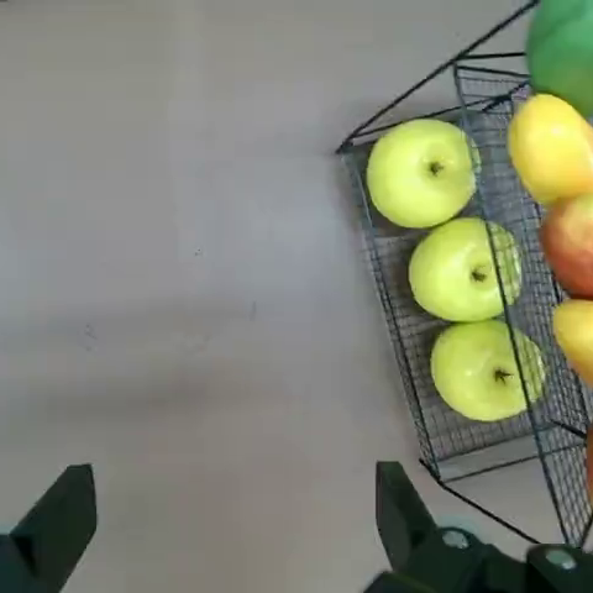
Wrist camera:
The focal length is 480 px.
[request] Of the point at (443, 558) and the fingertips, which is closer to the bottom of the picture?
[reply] The point at (443, 558).
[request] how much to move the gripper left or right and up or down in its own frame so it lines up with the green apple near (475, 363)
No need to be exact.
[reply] Right 9in / down 2in.
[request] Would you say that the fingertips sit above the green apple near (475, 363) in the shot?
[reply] No.
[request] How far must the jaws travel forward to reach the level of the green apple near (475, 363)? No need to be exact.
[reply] About 13in.
